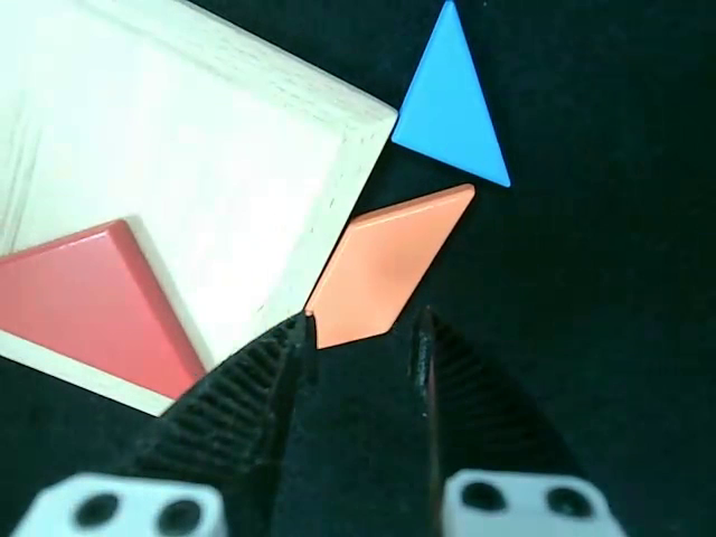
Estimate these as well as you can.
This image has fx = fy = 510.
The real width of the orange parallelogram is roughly 2.6 cm.
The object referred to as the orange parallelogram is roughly 5.5 cm long.
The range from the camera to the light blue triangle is 12.6 cm.
